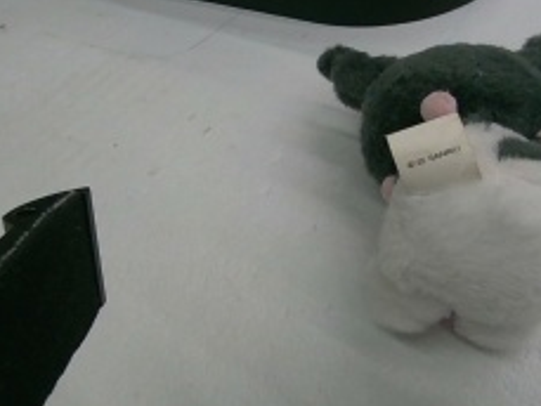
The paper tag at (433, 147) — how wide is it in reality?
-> 17mm
